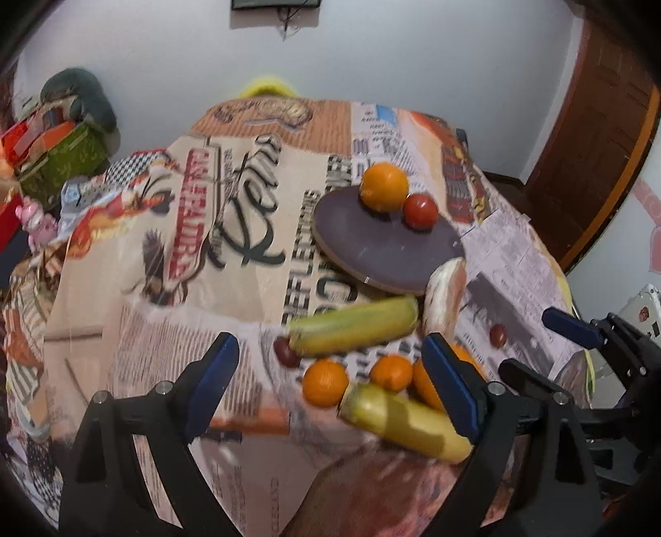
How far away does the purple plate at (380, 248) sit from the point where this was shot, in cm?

It's roughly 29 centimetres from the lens.

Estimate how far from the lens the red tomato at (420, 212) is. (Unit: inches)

Maybe 12 inches.

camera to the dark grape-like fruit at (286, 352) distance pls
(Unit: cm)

19 centimetres or so.

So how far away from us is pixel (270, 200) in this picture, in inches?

Somewhere near 13 inches.

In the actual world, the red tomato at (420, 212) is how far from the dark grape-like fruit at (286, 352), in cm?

The distance is about 23 centimetres.

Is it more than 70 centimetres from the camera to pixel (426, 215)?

no

